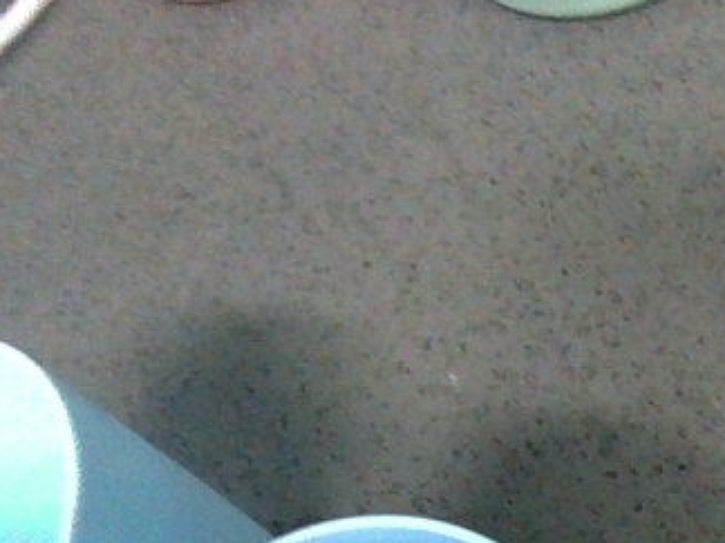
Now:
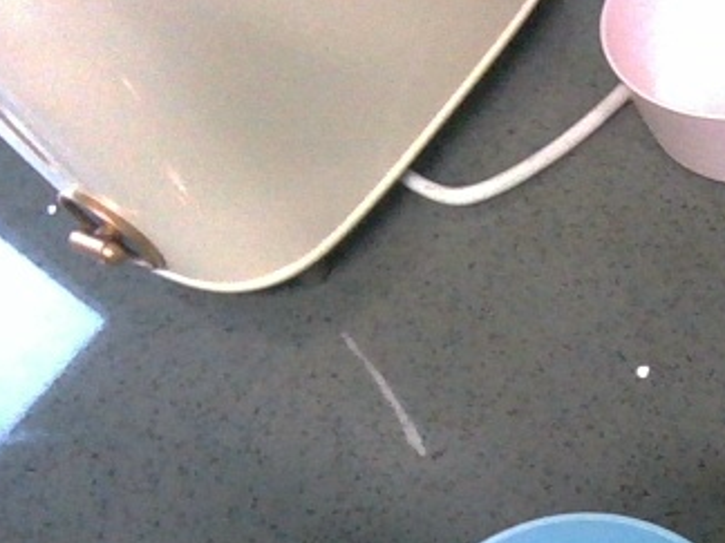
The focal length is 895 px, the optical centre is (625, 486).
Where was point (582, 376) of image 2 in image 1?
[86, 248]
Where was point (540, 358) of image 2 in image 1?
[39, 244]
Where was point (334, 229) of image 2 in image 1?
out of view
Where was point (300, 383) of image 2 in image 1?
out of view
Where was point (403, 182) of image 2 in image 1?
out of view
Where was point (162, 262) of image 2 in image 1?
out of view
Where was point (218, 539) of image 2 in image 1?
out of view
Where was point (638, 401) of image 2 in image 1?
[147, 255]
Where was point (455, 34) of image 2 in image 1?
out of view
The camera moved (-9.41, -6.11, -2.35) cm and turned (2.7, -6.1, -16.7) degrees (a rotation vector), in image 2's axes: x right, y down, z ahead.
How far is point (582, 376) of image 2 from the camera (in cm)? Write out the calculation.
Same point in image 1: (86, 248)
Lens distortion: small
Without the rotation = (86, 248) rotated by (-2.7, 6.1, 16.7) degrees = (291, 181)
Parallax in x = 291 − 582 = -291 px
Pixels from centre = 291 − 625 = -334 px
Depth = (focal length × move right − pixels from centre × move ahead) ÷ parallax = (895 × (-9.41) − (-334) × (-2.35)) ÷ (-291) = (-8421.95 − 784.9) ÷ (-291) = -9206.85 ÷ (-291) = 31.6 cm
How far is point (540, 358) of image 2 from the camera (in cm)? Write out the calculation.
Same point in image 1: (39, 244)
Lens distortion: too large to triangulate
Depth by eye ≈ 31.7 cm
